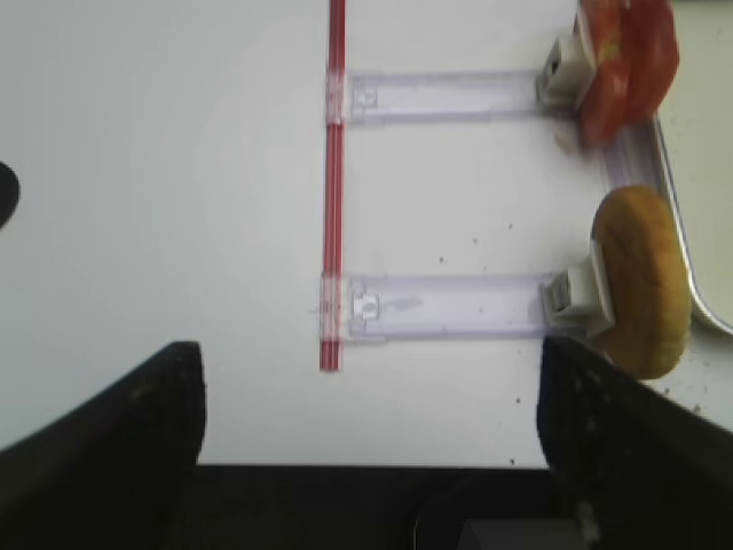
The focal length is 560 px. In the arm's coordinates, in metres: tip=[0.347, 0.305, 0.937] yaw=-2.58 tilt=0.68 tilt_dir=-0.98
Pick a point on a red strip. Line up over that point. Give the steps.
Red strip: at (337, 28)
Going straight down, the gripper lands at: (374, 407)
Error right in the image ~ -0.022 m
Error up in the image ~ 0.247 m
Image right, in the arm's axes = (cos(yaw), sin(yaw)) = (cos(-2.58), sin(-2.58)) = (-0.846, -0.533)
Image up, in the arm's axes = (-sin(yaw), cos(yaw)) = (0.533, -0.846)
Move = error right * image right + error up * image up = -0.022 * (-0.846, -0.533) + 0.247 * (0.533, -0.846) = (0.150, -0.197) m
New position = tip + move = (0.347, 0.305) + (0.150, -0.197) = (0.497, 0.108) m
Length of the move = sqrt(0.150**2 + (-0.197)**2) = 0.248 m
Lined up before moving (within 0.02 m)? 0.248 >= 0.02, so no
